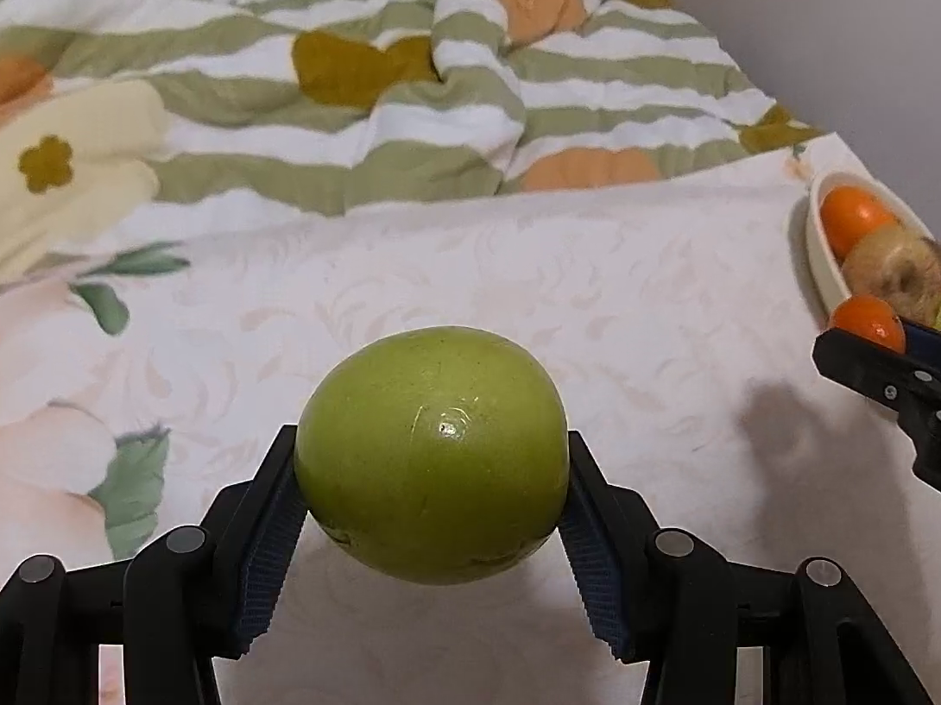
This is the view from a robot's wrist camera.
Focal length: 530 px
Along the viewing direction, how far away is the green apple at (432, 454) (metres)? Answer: 0.082m
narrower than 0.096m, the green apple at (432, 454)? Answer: yes
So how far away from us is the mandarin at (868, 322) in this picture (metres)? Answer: 0.149m
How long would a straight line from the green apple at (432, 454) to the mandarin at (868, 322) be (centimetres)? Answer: 17.7cm
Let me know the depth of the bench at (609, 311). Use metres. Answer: 0.243m
